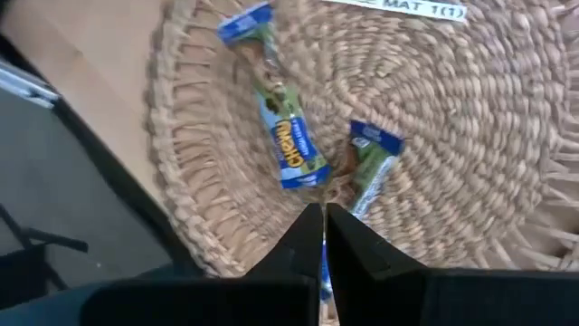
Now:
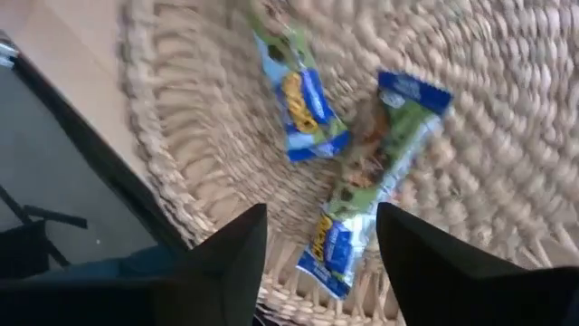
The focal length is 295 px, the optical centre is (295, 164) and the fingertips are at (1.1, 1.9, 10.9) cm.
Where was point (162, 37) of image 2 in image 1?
[180, 88]
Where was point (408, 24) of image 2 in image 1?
[372, 84]
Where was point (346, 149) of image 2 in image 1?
[326, 179]
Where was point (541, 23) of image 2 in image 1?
[468, 87]
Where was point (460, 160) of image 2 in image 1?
[416, 188]
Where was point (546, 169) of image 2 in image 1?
[481, 195]
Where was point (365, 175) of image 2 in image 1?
[341, 200]
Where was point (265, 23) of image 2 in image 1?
[263, 82]
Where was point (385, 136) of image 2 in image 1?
[355, 169]
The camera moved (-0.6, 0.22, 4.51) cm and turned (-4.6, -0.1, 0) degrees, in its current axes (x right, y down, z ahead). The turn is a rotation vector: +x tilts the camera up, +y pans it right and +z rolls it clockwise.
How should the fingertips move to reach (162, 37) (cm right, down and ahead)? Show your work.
In image 1: (180, 88)
Lens distortion: small
Corrected for the turn = (180, 88) rotated by (4.6, 0.1, 0) degrees = (178, 62)
Parallax in y = 62 - 37 = 25 px
Pixels from centre = 62 - 164 = -102 px
Depth = (focal length * move down - pixels from centre * move ahead) / parallax = (295 * 0.22 - (-102) * 4.51) / 25 = (64.9 - (-460.02)) / 25 = 524.92 / 25 = 21.0 cm
Right of the camera = (x - centre x) * depth / focal length = (162 - 295) * 21.0 / 295 = -9.5 cm
Down from the camera = (y - centre y) * depth / focal length = (37 - 164) * 21.0 / 295 = -9.0 cm
Offset = (right, down, depth) - fingertips = (-9.5, -9.0, 21.0) - (1.1, 1.9, 10.9) = (-10.6, -10.9, 10.1) cm
Would the fingertips close on that exact spot? no
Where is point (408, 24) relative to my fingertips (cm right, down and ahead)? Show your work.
In image 1: (372, 84)
Lens distortion: small
Corrected for the turn = (372, 84) rotated by (4.6, 0.1, 0) degrees = (375, 58)
Parallax in y = 58 - 24 = 34 px
Pixels from centre = 58 - 164 = -106 px
Depth = (focal length * move down - pixels from centre * move ahead) / parallax = (295 * 0.22 - (-106) * 4.51) / 34 = (64.9 - (-478.06)) / 34 = 542.96 / 34 = 16.0 cm
Right of the camera = (x - centre x) * depth / focal length = (408 - 295) * 16.0 / 295 = 6.1 cm
Down from the camera = (y - centre y) * depth / focal length = (24 - 164) * 16.0 / 295 = -7.6 cm
Offset = (right, down, depth) - fingertips = (6.1, -7.6, 16.0) - (1.1, 1.9, 10.9) = (5.0, -9.5, 5.1) cm
Would the fingertips close on that exact spot? no
